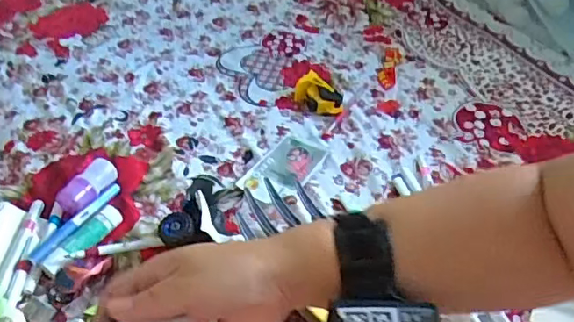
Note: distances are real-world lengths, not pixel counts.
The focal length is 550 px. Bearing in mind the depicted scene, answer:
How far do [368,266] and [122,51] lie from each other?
671 mm

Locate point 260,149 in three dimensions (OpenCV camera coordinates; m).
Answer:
(-0.035, -0.015, 0.718)

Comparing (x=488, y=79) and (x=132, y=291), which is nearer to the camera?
(x=132, y=291)

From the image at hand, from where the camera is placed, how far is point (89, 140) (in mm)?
719

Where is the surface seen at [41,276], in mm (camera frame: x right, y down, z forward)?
(-254, 120, 564)

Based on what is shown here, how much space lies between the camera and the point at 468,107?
820 millimetres

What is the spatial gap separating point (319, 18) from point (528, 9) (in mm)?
380

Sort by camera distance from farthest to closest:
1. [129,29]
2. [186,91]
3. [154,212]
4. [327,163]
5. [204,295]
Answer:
[129,29], [186,91], [327,163], [154,212], [204,295]

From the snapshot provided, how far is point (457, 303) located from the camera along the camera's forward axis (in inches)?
14.51

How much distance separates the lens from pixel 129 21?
3.194 feet

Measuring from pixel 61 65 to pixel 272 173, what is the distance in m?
0.409

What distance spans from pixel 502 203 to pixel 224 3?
31.35 inches

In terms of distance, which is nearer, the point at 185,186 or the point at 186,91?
the point at 185,186

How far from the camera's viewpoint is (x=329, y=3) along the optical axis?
1042 millimetres

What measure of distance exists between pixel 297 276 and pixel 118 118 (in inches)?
19.61

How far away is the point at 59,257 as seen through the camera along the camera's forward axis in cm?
55.7

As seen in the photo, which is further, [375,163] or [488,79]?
[488,79]

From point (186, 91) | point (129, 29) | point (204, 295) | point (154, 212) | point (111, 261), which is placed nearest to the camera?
point (204, 295)

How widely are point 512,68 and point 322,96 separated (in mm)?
346

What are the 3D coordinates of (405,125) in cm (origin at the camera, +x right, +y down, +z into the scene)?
(16.4, -4.9, 76.7)

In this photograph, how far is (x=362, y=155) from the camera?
712mm

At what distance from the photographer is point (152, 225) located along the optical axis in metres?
0.619

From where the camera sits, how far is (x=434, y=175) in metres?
0.698
